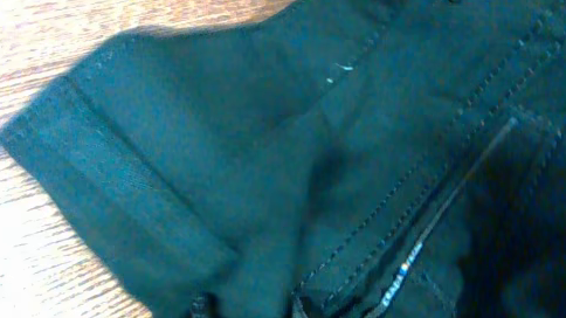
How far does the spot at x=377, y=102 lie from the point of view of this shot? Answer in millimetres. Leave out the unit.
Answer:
139
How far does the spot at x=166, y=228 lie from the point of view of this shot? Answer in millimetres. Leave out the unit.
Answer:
109
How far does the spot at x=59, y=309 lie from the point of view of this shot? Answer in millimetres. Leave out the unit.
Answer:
100
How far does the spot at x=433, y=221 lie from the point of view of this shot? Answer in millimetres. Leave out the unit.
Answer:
124
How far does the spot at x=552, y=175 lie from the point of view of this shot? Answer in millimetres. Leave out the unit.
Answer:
127
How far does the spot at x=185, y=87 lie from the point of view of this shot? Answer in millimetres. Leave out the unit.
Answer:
129
